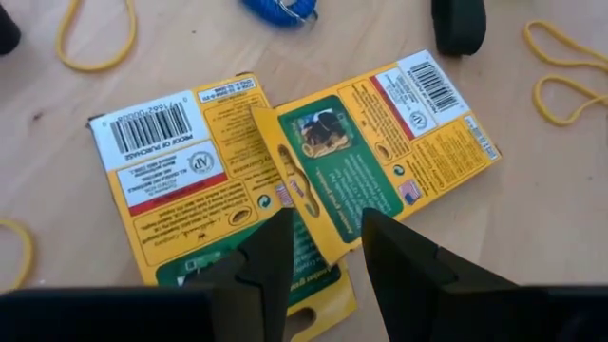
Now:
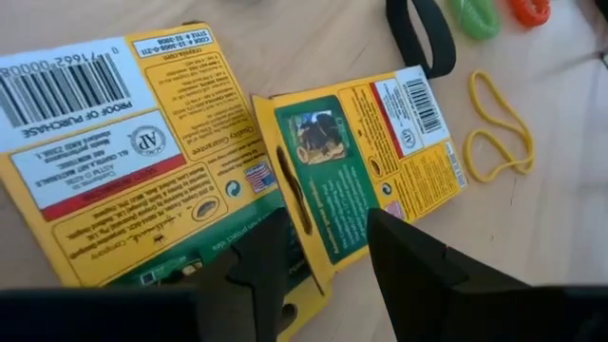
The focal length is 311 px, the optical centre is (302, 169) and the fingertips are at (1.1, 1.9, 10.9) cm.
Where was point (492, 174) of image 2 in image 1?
[573, 115]
